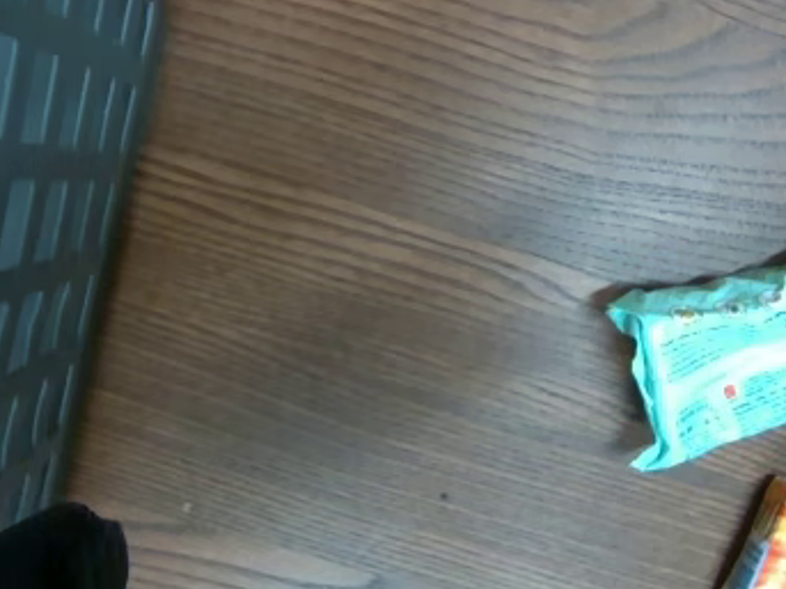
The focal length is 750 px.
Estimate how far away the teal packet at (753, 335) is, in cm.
32.9
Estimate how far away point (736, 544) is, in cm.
34.8
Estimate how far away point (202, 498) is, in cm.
34.0
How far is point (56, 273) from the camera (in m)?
0.248
